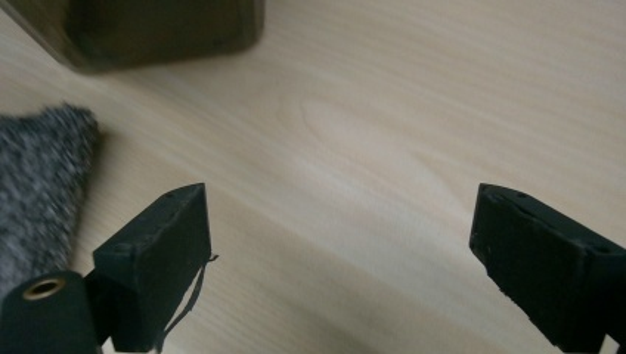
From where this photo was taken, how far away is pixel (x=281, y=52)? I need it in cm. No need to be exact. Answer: Around 20 cm
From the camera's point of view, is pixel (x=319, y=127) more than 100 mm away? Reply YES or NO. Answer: YES
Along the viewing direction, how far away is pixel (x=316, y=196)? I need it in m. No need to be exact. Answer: Around 0.16 m
